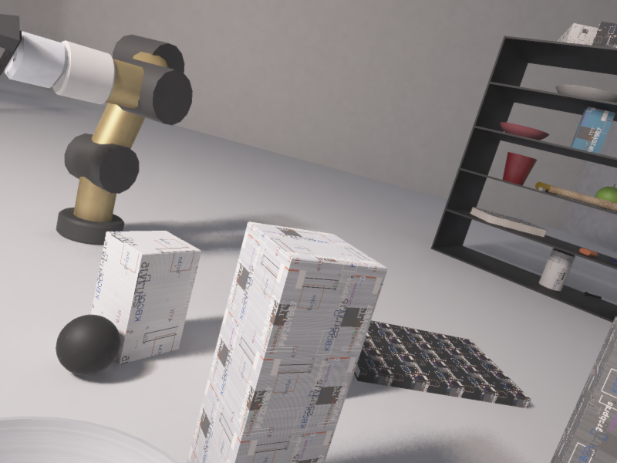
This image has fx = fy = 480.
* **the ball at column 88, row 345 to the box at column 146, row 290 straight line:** 7.4 cm
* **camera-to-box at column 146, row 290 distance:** 48.1 cm
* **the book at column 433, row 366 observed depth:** 66.3 cm
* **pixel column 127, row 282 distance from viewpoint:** 47.6 cm
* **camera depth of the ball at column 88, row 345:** 43.3 cm
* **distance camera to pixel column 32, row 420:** 32.4 cm
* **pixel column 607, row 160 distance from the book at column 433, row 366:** 106.1 cm
